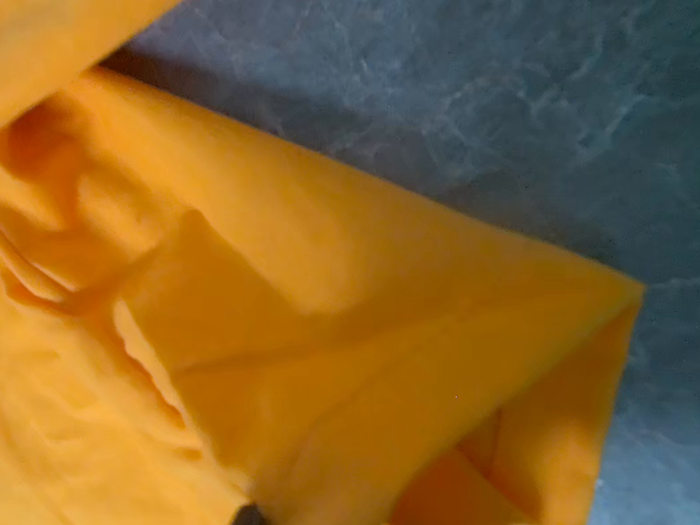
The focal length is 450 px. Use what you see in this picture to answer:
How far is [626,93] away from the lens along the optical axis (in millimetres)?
97

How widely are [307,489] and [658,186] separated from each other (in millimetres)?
90

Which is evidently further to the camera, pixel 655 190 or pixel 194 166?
pixel 194 166

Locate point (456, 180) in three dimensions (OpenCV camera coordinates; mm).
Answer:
(24, -18, 109)

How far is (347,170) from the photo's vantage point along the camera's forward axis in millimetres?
114

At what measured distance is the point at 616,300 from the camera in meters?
0.097

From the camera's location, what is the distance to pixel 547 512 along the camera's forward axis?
11.0 cm

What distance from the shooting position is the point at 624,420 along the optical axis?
0.346 feet

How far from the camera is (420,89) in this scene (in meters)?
0.109

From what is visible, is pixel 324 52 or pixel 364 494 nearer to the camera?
pixel 364 494

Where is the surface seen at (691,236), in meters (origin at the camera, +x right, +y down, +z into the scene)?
(0.067, -0.005, 0.097)

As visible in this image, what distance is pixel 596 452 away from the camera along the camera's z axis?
106mm

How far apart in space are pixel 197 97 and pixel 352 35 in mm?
47

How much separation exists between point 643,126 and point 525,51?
27mm

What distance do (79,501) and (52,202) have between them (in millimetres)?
114

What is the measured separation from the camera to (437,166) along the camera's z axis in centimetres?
11.0

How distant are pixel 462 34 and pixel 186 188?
77 mm

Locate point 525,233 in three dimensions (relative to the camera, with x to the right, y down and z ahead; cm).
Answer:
(3.9, -0.6, 10.6)

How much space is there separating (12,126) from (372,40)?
10.6 centimetres

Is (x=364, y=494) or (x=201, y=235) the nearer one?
(x=364, y=494)

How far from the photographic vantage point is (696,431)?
0.101 metres
